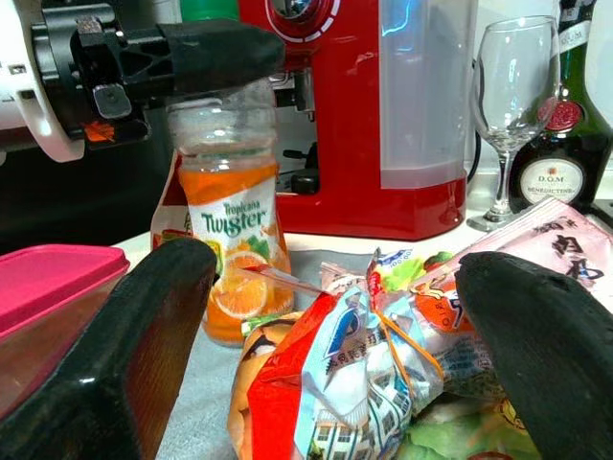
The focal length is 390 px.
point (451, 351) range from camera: 11.7 centimeters
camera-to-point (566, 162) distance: 37.7 centimeters
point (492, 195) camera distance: 45.6 centimeters
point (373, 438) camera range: 10.0 centimeters
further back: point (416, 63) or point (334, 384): point (416, 63)
